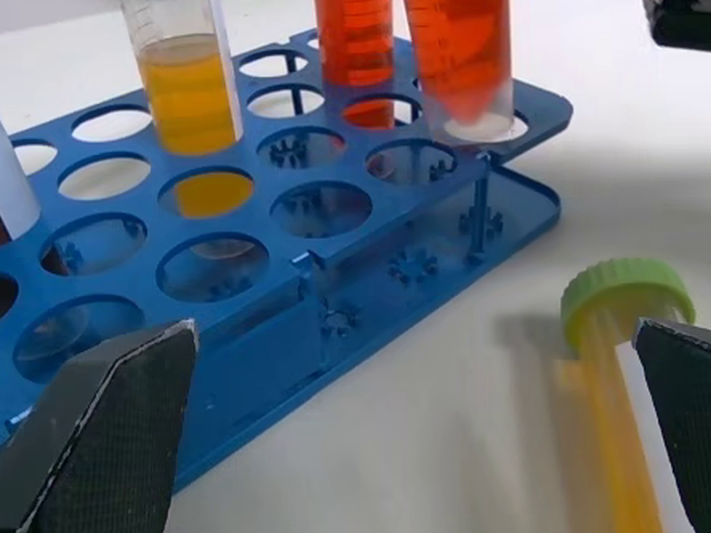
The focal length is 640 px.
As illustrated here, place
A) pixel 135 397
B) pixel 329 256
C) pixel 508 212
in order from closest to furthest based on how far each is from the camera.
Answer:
pixel 135 397, pixel 329 256, pixel 508 212

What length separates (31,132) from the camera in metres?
0.223

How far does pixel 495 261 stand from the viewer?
0.220 metres

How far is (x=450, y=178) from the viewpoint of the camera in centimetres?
18.9

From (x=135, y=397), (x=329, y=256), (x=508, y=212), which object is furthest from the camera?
(x=508, y=212)

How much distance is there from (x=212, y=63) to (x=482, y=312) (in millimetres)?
115

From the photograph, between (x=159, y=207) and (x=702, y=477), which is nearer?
(x=702, y=477)

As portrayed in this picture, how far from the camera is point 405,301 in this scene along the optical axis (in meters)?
0.205

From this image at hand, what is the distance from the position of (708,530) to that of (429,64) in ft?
0.505

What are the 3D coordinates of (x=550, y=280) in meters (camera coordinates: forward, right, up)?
(0.214, 0.066, -0.005)

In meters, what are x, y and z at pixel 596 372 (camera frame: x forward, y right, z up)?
(0.166, 0.064, -0.028)

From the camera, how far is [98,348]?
0.268 feet

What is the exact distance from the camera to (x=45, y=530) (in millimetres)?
56

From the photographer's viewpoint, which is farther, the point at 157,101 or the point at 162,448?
the point at 157,101

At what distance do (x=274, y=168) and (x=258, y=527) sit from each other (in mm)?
104

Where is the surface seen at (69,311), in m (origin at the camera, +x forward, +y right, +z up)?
(0.166, -0.075, -0.012)

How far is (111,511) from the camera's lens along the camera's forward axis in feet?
0.222

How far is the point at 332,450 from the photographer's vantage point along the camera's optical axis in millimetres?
167

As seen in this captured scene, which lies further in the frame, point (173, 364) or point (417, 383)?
point (417, 383)

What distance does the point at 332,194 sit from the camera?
0.193 m

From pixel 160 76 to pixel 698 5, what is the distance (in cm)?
14.5

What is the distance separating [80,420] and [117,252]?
0.133 metres

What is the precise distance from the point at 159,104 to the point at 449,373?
123mm
